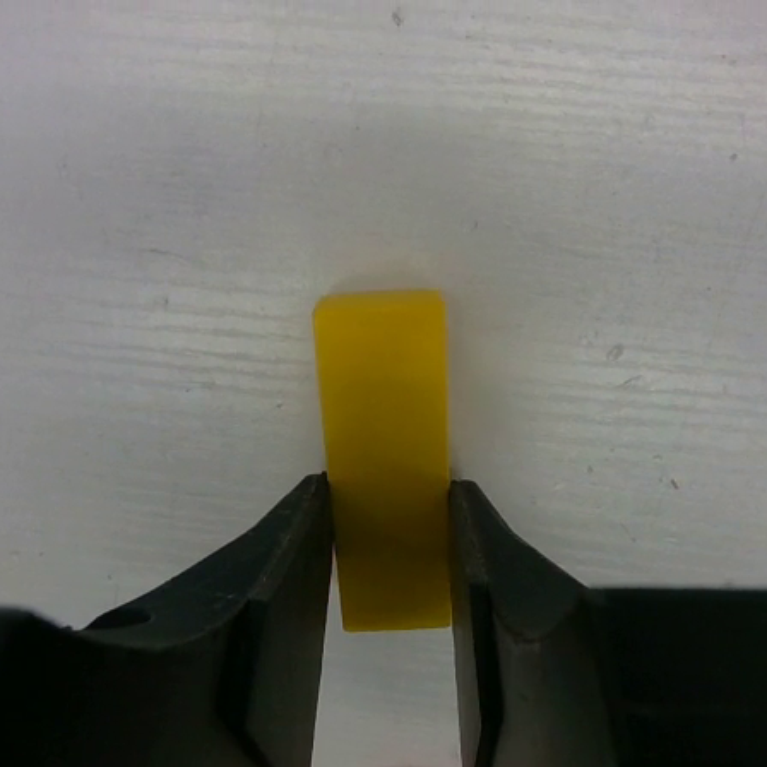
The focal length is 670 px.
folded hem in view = NO
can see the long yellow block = YES
